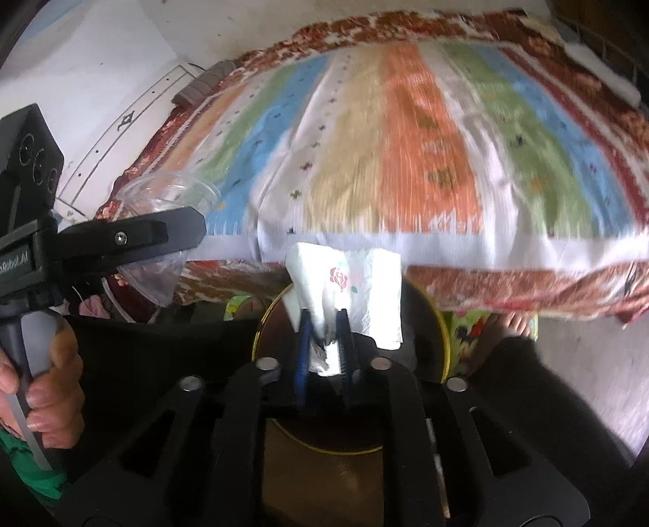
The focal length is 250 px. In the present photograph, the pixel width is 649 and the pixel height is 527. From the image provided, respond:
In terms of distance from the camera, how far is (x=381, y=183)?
0.30m

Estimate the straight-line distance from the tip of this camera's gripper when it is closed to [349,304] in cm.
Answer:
1.8

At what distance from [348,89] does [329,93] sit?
1.80 inches

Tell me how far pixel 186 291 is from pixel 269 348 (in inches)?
23.45

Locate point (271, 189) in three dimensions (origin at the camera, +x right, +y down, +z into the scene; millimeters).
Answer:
(-76, -100, 362)

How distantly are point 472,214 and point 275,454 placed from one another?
407 millimetres

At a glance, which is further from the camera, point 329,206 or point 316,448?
point 329,206

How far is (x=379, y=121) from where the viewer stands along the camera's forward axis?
378 millimetres

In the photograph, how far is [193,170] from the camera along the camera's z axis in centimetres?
52.7

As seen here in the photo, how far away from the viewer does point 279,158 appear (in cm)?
40.5

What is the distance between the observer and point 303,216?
32.0 cm

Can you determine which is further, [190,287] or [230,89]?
[230,89]

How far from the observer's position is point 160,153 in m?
0.77

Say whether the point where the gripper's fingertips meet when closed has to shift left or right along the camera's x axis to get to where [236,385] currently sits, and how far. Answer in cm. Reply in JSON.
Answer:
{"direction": "left", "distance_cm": 2.6}

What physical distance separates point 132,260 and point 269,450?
34.0 cm

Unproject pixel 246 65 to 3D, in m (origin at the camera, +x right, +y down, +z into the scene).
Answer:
(-0.393, -0.989, 0.970)

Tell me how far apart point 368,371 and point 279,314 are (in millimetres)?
287

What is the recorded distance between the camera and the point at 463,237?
0.25 metres

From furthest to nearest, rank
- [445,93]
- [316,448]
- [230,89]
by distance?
[230,89], [445,93], [316,448]

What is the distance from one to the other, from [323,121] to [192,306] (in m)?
0.98

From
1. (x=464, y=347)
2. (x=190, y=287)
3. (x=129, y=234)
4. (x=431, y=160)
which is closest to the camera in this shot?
(x=129, y=234)

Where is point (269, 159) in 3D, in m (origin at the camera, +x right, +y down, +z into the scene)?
(-0.095, -0.175, 0.417)

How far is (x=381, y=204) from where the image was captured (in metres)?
0.28

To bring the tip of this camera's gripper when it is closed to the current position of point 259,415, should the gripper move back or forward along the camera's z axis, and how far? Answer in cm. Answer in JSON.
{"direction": "back", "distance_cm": 7.6}

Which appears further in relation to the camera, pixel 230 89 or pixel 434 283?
pixel 230 89

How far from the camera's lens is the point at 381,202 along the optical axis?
11.23 inches

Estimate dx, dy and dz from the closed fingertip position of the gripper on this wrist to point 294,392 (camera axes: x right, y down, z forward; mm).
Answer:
(-9, 4, -63)
